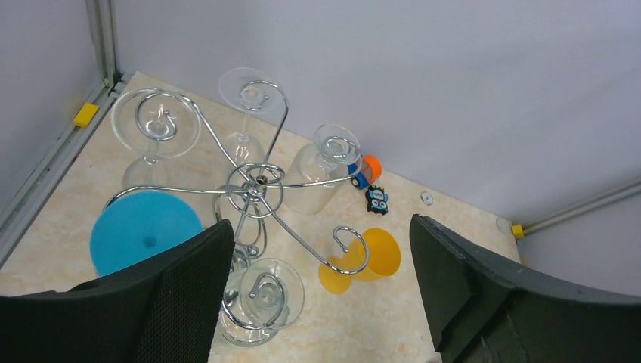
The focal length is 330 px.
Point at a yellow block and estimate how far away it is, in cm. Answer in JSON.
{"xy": [85, 115], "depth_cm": 63.0}
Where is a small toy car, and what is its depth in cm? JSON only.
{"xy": [370, 173], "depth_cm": 76.1}
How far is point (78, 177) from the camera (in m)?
0.542
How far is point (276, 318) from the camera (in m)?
0.253
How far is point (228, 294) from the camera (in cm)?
24.3
